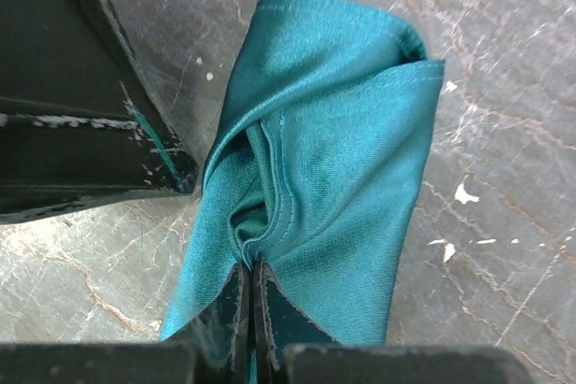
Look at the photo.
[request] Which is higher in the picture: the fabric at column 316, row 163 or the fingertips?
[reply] In the picture, the fabric at column 316, row 163 appears higher than the fingertips.
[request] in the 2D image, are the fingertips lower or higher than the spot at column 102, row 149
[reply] The fingertips are lower in the 2D image.
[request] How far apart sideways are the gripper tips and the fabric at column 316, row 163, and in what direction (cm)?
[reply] About 2.3 centimeters to the right.
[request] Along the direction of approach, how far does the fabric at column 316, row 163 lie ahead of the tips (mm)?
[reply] 27 millimeters forward.
